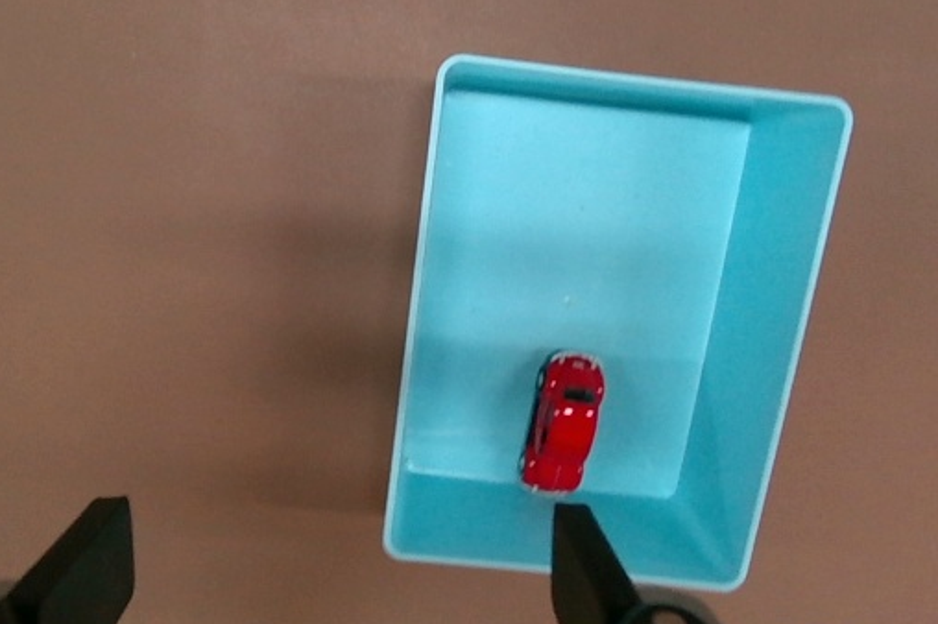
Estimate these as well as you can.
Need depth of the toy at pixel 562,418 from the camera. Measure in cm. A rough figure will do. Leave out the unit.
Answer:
50
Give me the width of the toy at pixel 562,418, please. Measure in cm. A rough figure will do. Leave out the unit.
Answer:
5
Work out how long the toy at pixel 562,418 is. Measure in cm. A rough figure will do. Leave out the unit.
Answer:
10
